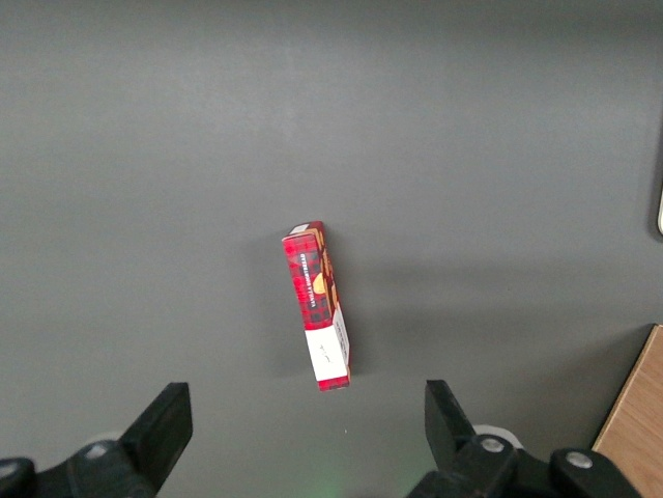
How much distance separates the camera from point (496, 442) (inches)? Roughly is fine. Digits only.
4
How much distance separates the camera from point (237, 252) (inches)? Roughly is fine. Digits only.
24
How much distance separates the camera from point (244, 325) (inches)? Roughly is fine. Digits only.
25
